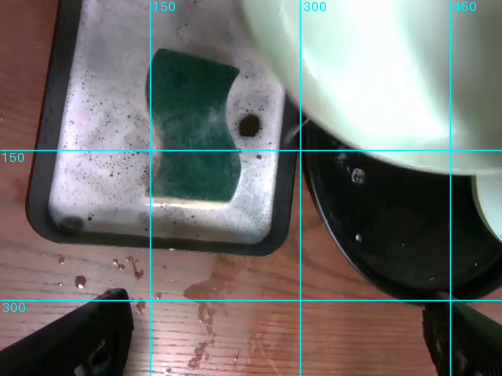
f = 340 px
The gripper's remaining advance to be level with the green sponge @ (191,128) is 199 mm.
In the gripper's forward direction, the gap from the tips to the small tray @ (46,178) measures 153 mm.
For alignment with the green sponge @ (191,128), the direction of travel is left.
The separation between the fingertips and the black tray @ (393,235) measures 295 mm.
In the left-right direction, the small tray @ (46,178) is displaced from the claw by 170 mm left.
